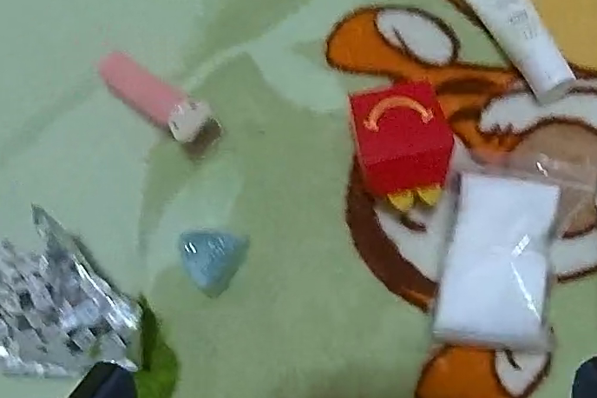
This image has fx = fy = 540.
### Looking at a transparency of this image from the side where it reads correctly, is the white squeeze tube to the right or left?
Right

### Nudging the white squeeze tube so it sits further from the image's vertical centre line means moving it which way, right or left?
Right

